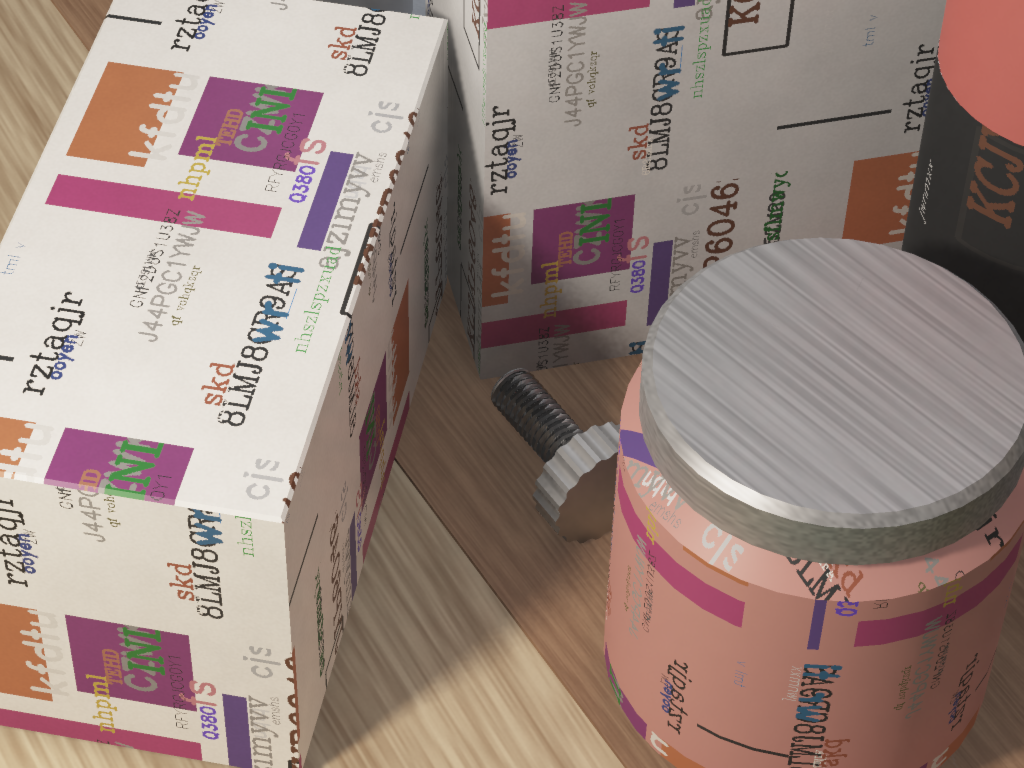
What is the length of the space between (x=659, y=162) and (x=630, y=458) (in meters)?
0.10

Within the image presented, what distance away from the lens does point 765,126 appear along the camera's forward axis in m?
0.62

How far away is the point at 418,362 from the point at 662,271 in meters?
0.06

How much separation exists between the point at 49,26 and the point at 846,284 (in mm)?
294

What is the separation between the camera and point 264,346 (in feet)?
1.80

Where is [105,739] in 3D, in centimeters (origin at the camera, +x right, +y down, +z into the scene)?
(-8.8, 7.7, 58.5)

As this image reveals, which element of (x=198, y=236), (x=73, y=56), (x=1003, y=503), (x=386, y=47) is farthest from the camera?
(x=73, y=56)

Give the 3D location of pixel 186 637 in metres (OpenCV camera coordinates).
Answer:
(-0.067, 0.052, 0.551)

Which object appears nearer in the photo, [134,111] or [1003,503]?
[1003,503]

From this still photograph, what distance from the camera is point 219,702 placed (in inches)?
22.28

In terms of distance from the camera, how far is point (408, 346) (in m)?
0.64

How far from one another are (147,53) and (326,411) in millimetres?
113

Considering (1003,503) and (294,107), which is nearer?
(1003,503)

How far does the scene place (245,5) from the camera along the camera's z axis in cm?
62.2

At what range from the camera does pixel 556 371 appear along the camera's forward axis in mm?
665

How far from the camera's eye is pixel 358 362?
0.57 m

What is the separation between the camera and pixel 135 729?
1.901 ft
